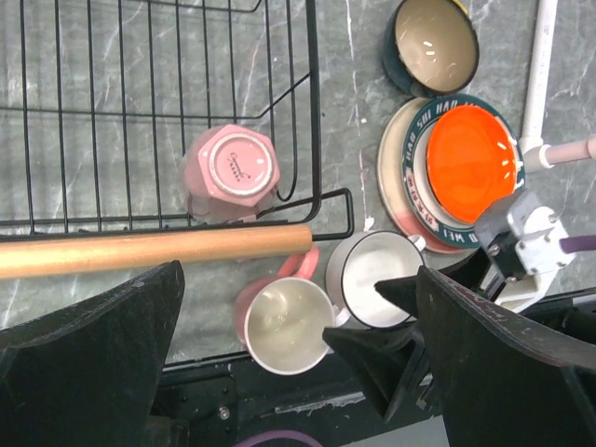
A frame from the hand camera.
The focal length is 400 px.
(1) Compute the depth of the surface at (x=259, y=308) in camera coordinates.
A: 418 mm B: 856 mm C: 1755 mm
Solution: A
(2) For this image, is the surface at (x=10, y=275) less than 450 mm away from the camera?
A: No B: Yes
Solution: B
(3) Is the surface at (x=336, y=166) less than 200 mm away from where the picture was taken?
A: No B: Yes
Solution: A
